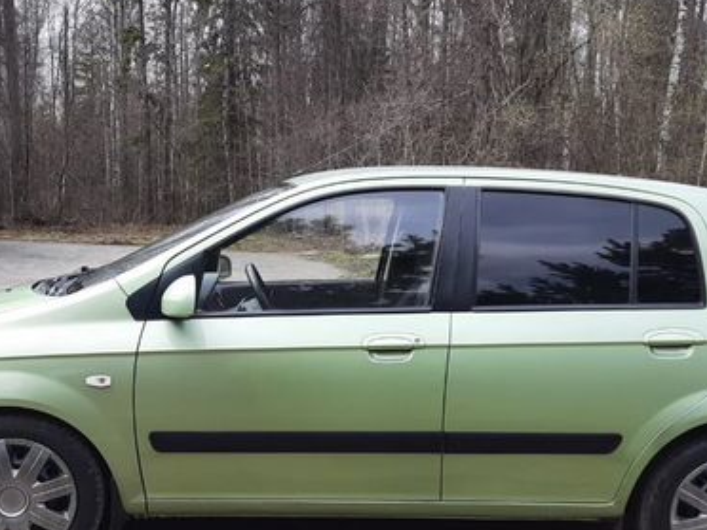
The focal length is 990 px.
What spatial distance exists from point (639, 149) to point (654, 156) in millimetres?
557

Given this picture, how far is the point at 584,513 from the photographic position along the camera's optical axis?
4255 mm

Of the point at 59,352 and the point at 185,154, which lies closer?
the point at 59,352

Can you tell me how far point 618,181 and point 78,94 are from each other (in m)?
44.3

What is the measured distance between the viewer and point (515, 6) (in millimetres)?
26459

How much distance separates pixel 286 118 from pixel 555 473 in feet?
103

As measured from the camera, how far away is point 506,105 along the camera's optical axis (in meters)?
24.3

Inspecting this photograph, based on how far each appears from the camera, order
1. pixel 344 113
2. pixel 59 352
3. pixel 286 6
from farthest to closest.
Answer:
pixel 286 6 > pixel 344 113 > pixel 59 352

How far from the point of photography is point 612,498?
4.22 m

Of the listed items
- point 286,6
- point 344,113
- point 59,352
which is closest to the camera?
point 59,352

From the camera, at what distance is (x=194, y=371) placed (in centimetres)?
405

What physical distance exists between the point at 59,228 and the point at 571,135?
68.9ft

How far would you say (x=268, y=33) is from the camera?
128 feet

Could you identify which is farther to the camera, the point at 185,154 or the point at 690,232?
the point at 185,154

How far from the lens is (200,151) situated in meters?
42.0

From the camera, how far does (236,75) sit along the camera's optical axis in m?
41.2

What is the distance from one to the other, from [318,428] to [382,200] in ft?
3.42

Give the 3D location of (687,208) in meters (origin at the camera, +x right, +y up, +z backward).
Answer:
(1.46, 0.24, -4.44)

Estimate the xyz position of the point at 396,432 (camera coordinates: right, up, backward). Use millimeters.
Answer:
(176, -695, -4091)

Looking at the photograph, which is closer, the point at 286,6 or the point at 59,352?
the point at 59,352

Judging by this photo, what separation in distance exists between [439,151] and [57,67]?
2832cm

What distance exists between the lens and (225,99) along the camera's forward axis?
4125 centimetres

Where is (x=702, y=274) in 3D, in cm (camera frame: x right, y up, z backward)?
(149, -5, -434)
